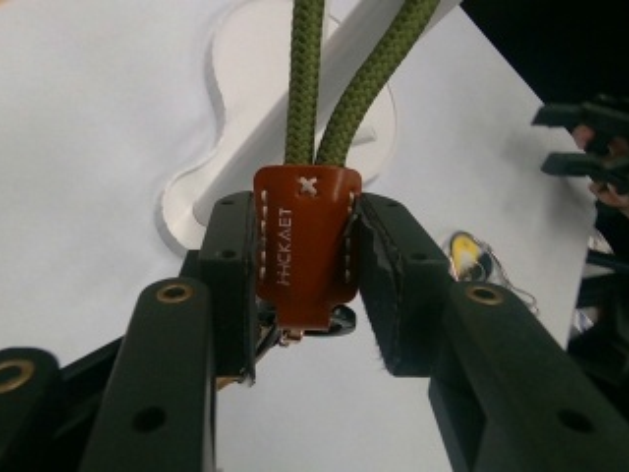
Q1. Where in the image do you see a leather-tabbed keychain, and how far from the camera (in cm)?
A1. (307, 246), 9.5 cm

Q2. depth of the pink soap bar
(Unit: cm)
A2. not visible

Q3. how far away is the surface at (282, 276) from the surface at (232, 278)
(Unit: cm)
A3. 2.1

